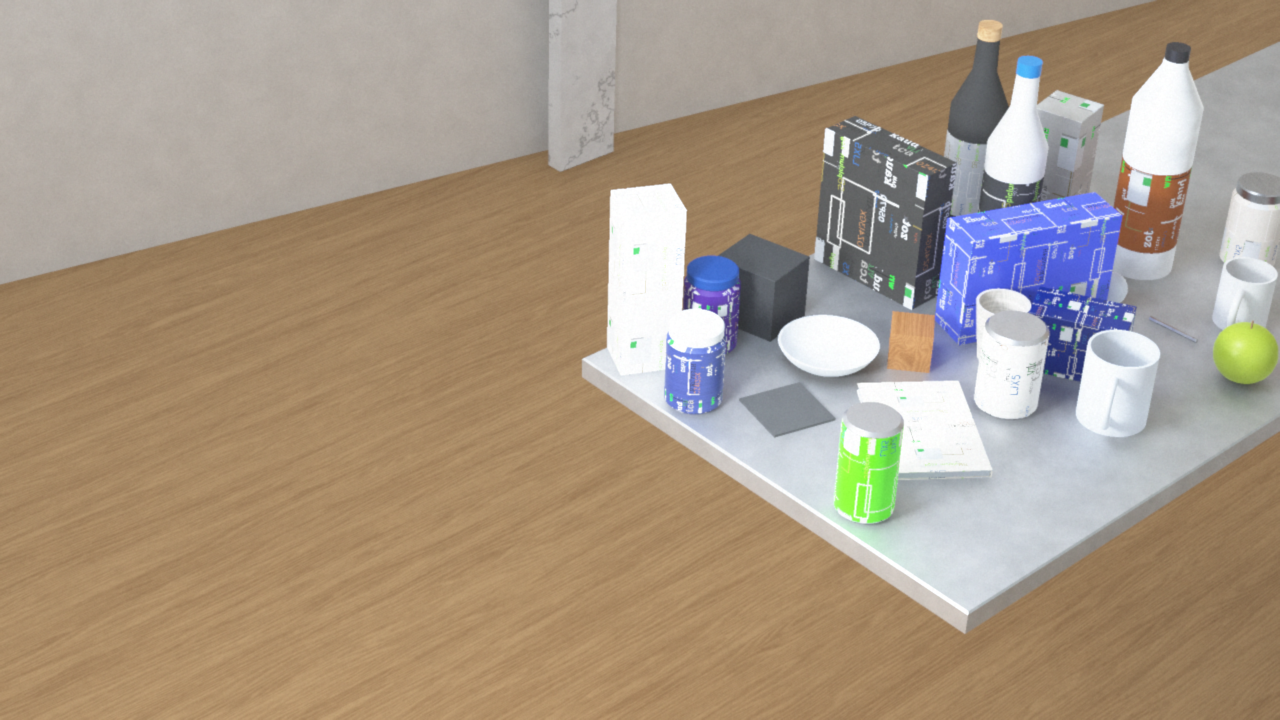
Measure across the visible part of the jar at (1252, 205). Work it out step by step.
Real span ≈ 11.0 cm
Edges: (1249, 257), (1254, 172)
Span in the image = √((1254 - 1249)² + (257 - 172)²) = 85 px
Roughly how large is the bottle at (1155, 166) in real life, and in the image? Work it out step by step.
Real span ≈ 31.9 cm
Edges: (1133, 278), (1180, 42)
Span in the image = √((1180 - 1133)² + (278 - 42)²) = 241 px
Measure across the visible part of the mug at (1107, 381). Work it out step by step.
Real span ≈ 8.0 cm
Edges: (1082, 376), (1152, 390)
Span in the image = √((1152 - 1082)² + (390 - 376)²) = 71 px
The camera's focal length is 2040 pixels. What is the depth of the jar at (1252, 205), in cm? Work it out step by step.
Distance = focal length · real span / span in the image = 2040 · 11.0 / 85 = 264.0 cm
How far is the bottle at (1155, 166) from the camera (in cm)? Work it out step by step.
Distance = focal length · real span / span in the image = 2040 · 31.9 / 241 = 270.0 cm
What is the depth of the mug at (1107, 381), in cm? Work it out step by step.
Distance = focal length · real span / span in the image = 2040 · 8.0 / 71 = 229.9 cm
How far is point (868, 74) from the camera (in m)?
5.237
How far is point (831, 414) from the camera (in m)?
2.375
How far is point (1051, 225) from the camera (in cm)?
247.0
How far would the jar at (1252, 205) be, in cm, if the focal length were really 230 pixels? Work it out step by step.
Distance = focal length · real span / span in the image = 230 · 11.0 / 85 = 29.8 cm
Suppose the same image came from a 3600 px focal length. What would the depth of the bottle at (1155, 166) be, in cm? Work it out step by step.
Distance = focal length · real span / span in the image = 3600 · 31.9 / 241 = 476.5 cm
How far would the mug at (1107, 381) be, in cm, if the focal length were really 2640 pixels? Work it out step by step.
Distance = focal length · real span / span in the image = 2640 · 8.0 / 71 = 297.5 cm
